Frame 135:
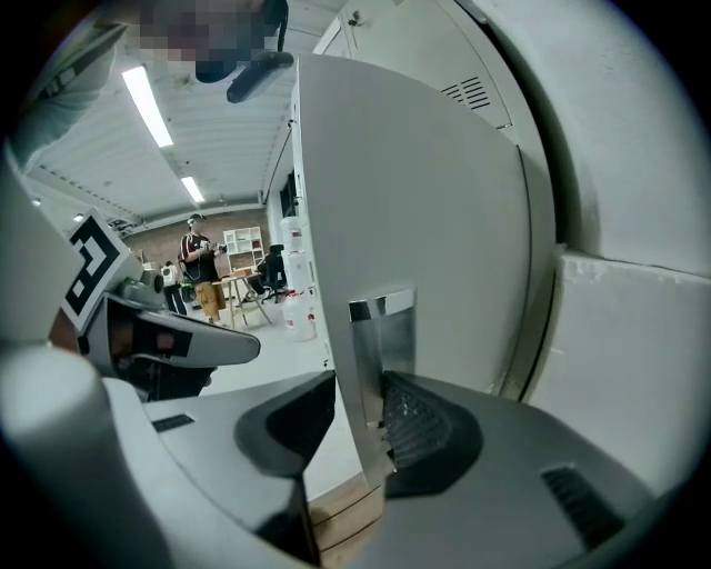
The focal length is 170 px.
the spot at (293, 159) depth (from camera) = 2.39m
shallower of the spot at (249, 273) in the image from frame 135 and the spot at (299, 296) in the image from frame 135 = The spot at (299, 296) in the image from frame 135
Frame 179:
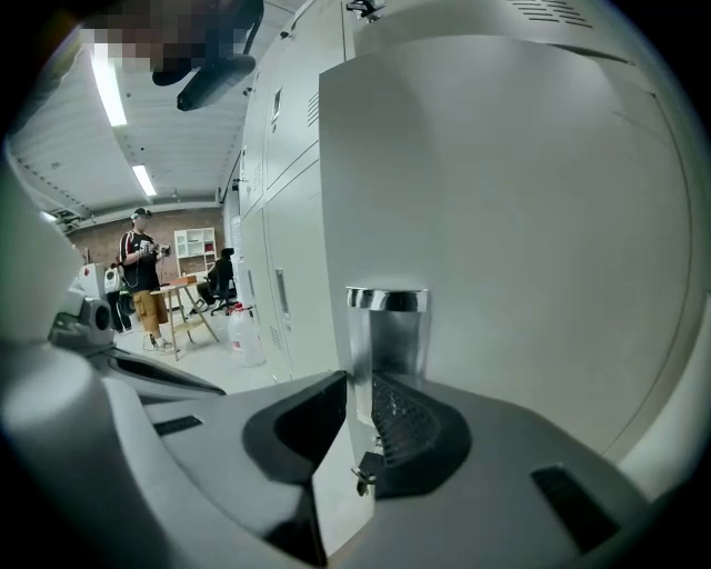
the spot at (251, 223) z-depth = 0.42m
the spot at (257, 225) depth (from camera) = 0.38m
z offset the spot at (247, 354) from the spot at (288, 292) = 0.83m
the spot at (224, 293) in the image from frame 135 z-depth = 1.97m
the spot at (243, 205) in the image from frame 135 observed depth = 3.54m
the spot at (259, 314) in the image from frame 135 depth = 2.59m
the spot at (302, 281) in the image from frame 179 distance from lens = 0.26m
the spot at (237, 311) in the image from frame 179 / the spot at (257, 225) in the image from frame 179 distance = 1.07m
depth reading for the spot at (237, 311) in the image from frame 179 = 1.13m
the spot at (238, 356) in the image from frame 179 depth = 1.13m
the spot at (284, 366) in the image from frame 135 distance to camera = 1.32m
